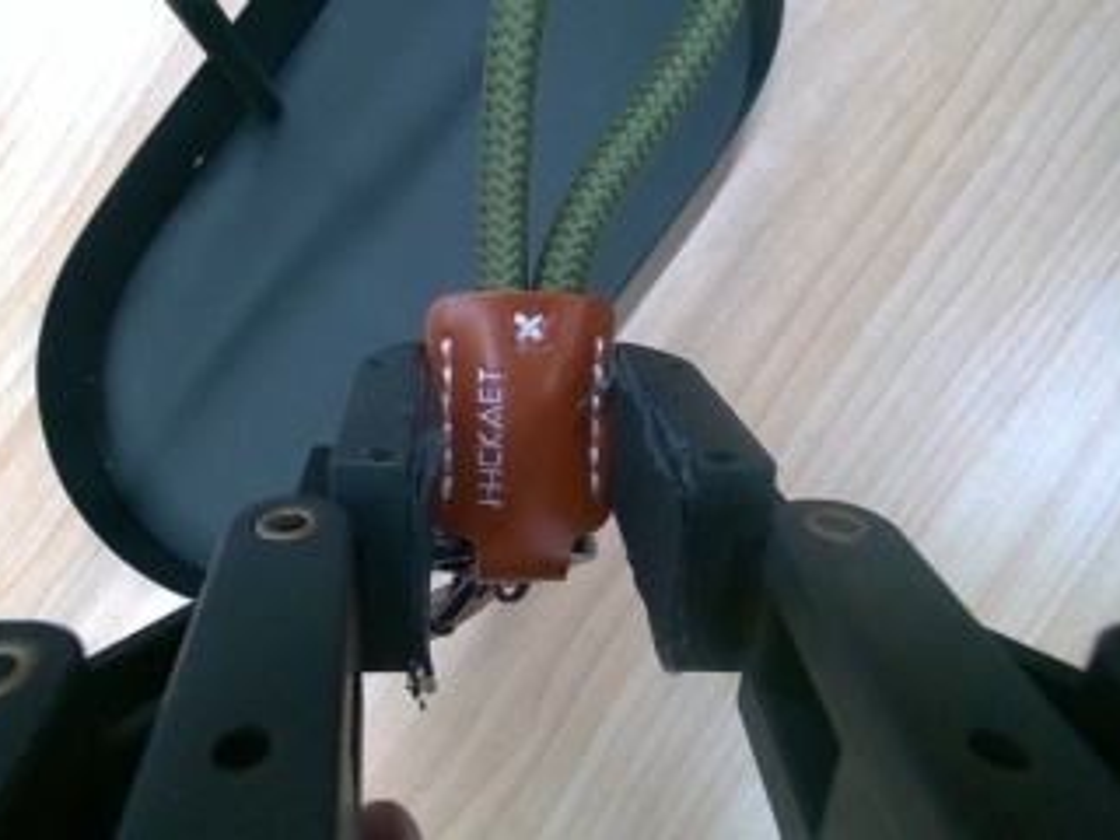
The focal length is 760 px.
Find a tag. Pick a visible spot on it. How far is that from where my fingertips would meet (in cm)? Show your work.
Where the fingertips would meet: at (506, 387), depth ≈ 10.8 cm
Tag: at (516, 341), depth ≈ 9.2 cm
Forward = object depth − fingertip depth = 9.2 − 10.8 = -1.6 cm
Right of the fingertips ≈ 0.1 cm
Down from the fingertips ≈ -0.5 cm
Straight-line distance = √(forward² + right² + down²) = √((-1.6)² + 0.1² + (-0.5)²) = 1.7 cm
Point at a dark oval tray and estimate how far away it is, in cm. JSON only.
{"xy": [274, 246], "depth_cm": 27.1}
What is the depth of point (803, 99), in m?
0.257
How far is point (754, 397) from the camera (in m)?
0.255
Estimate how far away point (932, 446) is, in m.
0.250
